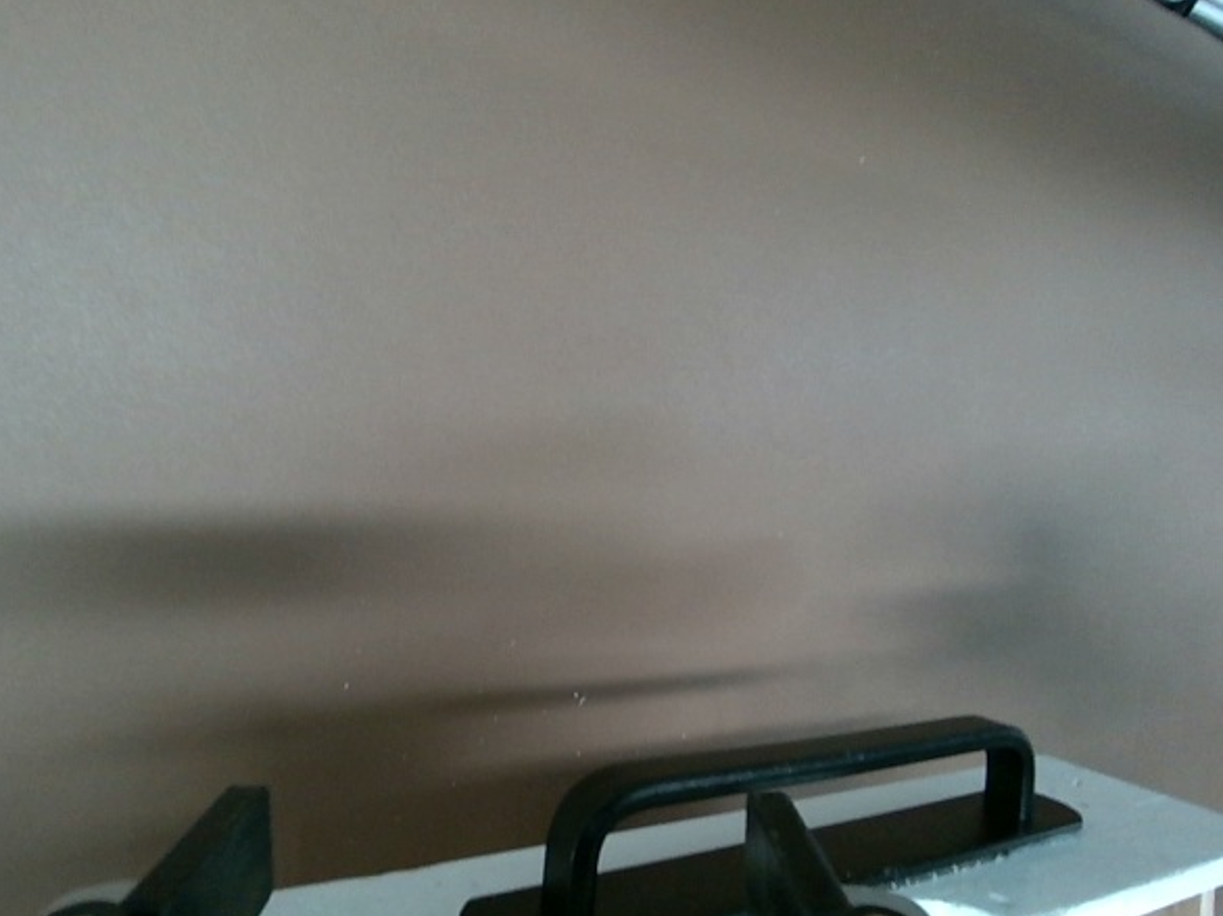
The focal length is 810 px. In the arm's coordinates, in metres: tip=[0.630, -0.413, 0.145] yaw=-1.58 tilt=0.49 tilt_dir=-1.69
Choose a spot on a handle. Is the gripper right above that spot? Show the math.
Handle: at (612, 793)
Where the gripper would land: (341, 624)
Offset right in the image ≈ 0.031 m
Offset up in the image ≈ -0.011 m
Image right, in the arm's axes = (cos(yaw), sin(yaw)) = (cos(-1.58), sin(-1.58)) = (-0.009, -1.000)
Image up, in the arm's axes = (-sin(yaw), cos(yaw)) = (1.000, -0.009)
Move = offset right * image right + offset up * image up = 0.031 * (-0.009, -1.000) + (-0.011) * (1.000, -0.009) = (-0.011, -0.031) m
Goal = tip + move = (0.630, -0.413) + (-0.011, -0.031) = (0.619, -0.444) m
Length of the move = sqrt((-0.011)^2 + (-0.031)^2) = 0.033 m
Lined up (within 0.02 m)? 0.033 >= 0.02, so no
